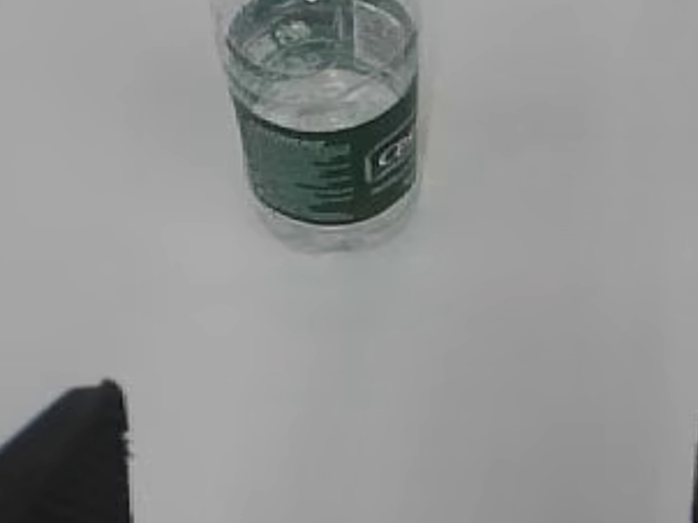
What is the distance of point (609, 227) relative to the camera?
1.296 feet

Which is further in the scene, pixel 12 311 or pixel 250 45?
pixel 12 311

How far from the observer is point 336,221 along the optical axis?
0.368m

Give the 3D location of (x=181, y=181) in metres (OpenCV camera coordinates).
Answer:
(-0.060, -0.029, 0.412)

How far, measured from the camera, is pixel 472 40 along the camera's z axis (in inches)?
17.21

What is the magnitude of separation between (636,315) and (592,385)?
30 mm

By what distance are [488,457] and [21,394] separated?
151mm

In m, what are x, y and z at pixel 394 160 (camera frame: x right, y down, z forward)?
(0.014, -0.031, 0.352)

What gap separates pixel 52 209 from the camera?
1.343ft

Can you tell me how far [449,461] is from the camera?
0.358 metres

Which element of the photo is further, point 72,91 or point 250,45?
point 72,91

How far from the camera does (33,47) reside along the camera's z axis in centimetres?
44.4

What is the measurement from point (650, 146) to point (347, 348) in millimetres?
135

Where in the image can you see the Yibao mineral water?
(322, 17)

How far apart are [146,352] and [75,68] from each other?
0.124 meters

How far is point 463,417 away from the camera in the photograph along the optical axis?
0.365 meters

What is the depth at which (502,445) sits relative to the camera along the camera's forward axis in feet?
1.180
